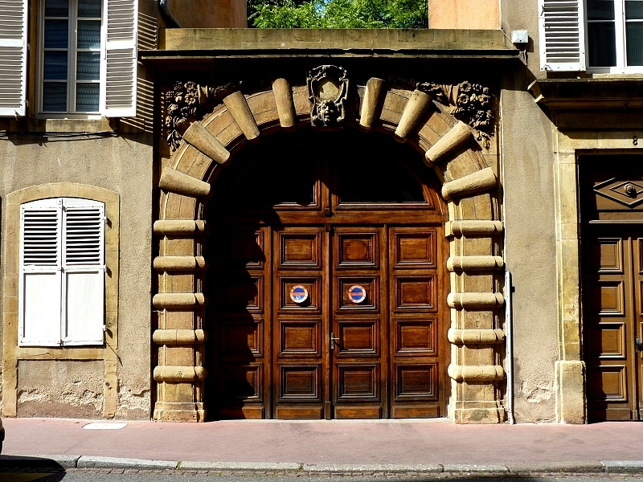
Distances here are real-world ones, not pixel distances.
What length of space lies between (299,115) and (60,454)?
5.20 meters

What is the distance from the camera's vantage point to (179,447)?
27.1ft

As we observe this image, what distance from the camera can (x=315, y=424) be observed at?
970 centimetres

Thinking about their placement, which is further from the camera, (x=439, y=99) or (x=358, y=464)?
(x=439, y=99)

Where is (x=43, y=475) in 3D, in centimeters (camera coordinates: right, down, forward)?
(-287, 243, 742)

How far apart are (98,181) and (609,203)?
7.10 m

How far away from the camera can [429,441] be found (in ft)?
28.5

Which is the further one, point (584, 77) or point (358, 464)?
point (584, 77)

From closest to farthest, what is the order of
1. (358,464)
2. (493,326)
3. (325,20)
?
1. (358,464)
2. (493,326)
3. (325,20)

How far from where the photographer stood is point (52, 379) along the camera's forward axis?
977 cm

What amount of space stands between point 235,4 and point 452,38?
584cm

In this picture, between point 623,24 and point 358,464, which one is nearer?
point 358,464

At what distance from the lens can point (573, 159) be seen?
9781 mm

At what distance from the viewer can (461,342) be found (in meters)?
9.67

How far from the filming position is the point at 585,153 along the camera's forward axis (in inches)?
388

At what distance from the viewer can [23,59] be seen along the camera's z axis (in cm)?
988

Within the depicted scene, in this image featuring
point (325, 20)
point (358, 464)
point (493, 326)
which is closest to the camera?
point (358, 464)

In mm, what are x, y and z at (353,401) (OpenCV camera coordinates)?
(445, 2250, 10055)

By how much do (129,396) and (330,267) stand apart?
3269 millimetres

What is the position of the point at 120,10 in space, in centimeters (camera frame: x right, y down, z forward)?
(-277, -318, 988)

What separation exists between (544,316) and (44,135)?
7296 mm

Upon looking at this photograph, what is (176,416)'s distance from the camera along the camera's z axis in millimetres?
9602

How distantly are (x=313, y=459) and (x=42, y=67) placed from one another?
6.63m
